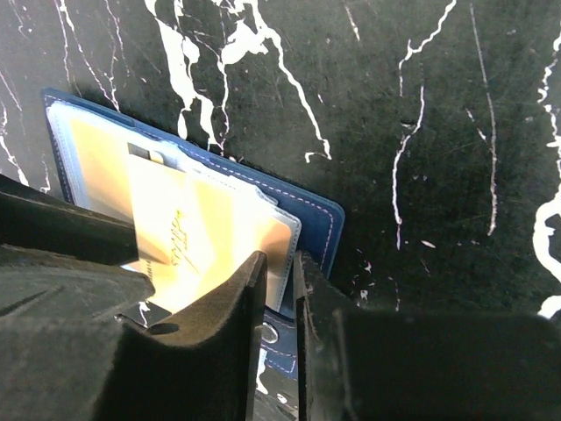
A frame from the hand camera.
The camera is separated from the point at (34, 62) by 195 mm.
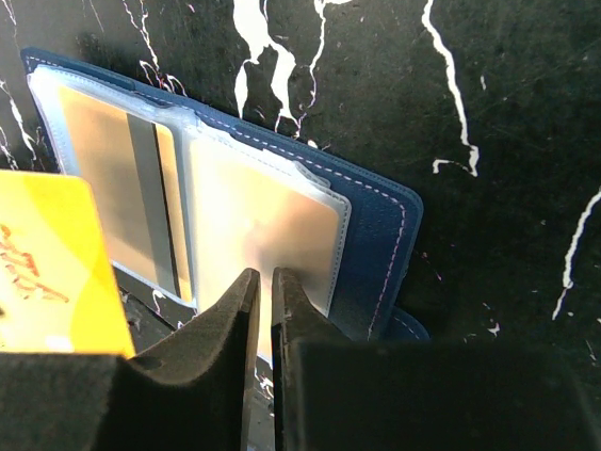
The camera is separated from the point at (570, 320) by 105 mm.
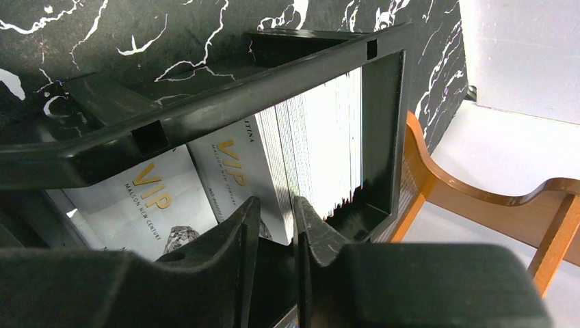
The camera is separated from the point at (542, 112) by 415 mm.
